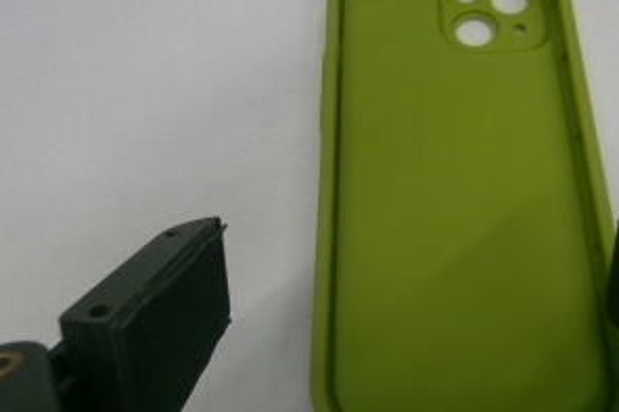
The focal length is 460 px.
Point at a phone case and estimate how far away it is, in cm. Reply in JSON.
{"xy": [475, 367], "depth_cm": 11.6}
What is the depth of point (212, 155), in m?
0.14
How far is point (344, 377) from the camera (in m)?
0.12
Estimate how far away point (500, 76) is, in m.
0.15
